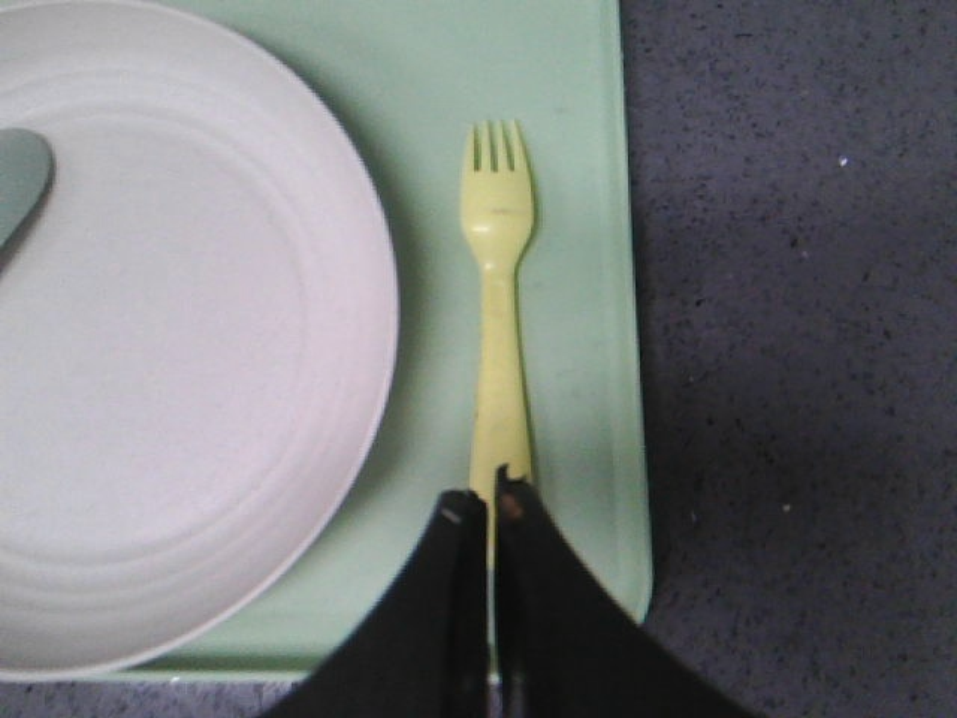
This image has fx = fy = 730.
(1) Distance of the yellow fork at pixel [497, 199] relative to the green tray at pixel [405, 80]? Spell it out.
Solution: Fifty-nine millimetres.
